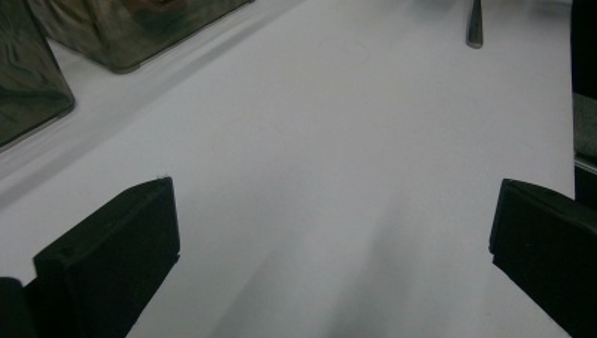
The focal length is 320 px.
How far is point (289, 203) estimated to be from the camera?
0.158 metres

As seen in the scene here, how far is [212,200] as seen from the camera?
15.5cm

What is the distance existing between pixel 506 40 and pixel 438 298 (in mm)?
264

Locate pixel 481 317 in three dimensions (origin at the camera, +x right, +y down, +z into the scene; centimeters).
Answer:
(7.7, 6.2, 13.3)

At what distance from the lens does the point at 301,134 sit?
0.615ft

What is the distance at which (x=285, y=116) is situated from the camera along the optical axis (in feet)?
0.642

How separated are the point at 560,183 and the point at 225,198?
191 mm

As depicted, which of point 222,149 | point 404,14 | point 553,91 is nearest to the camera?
point 222,149

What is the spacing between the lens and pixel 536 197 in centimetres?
7.0

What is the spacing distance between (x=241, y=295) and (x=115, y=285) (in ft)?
0.242

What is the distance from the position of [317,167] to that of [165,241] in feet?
0.345

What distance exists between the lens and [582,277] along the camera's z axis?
0.061 m

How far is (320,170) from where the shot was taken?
0.568 feet

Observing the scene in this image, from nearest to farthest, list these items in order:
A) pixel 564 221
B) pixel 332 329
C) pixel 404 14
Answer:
pixel 564 221 < pixel 332 329 < pixel 404 14

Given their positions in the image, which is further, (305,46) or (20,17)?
(305,46)

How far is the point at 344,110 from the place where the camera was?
204 mm

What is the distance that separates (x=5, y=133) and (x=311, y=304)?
0.542ft

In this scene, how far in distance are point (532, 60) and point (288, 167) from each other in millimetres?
248

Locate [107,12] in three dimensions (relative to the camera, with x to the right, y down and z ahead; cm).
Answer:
(-10.4, -8.5, 17.7)

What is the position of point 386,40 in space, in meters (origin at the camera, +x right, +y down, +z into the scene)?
(0.073, -0.106, 0.265)

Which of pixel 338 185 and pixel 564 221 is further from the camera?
pixel 338 185

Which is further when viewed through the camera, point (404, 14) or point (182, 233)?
point (404, 14)

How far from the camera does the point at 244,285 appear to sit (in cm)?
13.2
